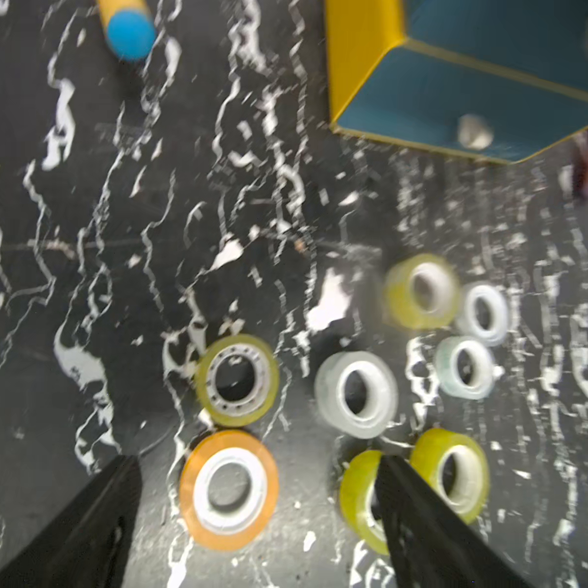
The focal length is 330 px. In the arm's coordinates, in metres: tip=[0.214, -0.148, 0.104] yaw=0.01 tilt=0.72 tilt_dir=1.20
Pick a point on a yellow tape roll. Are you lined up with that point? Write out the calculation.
Yellow tape roll: at (439, 446)
Going straight down, the gripper lands at: (213, 422)
Error right in the image: about 0.148 m
Error up in the image: about -0.022 m
Image right, in the arm's axes = (cos(yaw), sin(yaw)) = (cos(0.01), sin(0.01)) = (1.000, 0.010)
Image up, in the arm's axes = (-sin(yaw), cos(yaw)) = (-0.010, 1.000)
Move = error right * image right + error up * image up = 0.148 * (1.000, 0.010) + (-0.022) * (-0.010, 1.000) = (0.148, -0.021) m
Target = tip + move = (0.214, -0.148) + (0.148, -0.021) = (0.362, -0.169) m
Distance to move = sqrt(0.148^2 + (-0.021)^2) = 0.149 m
Lined up (within 0.02 m)? 0.149 >= 0.02, so no
